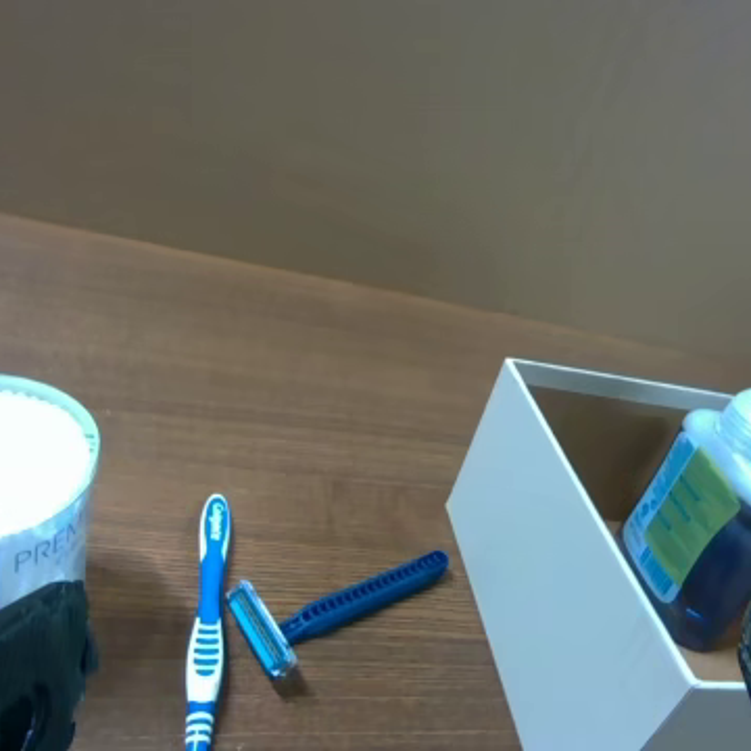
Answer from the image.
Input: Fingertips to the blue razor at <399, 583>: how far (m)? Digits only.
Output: 0.232
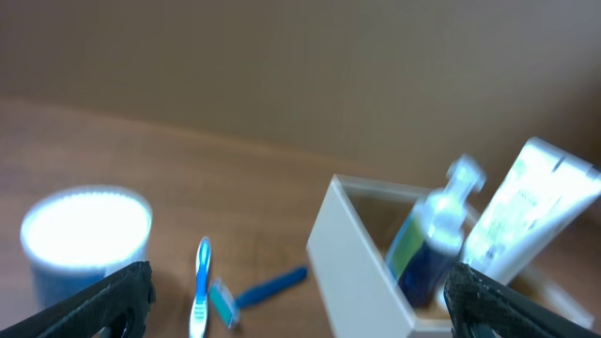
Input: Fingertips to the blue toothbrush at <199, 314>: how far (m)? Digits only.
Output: 0.206
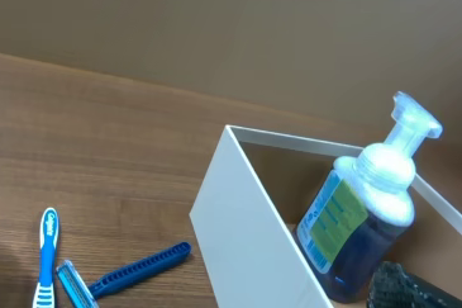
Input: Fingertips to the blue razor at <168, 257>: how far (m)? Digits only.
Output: 0.236
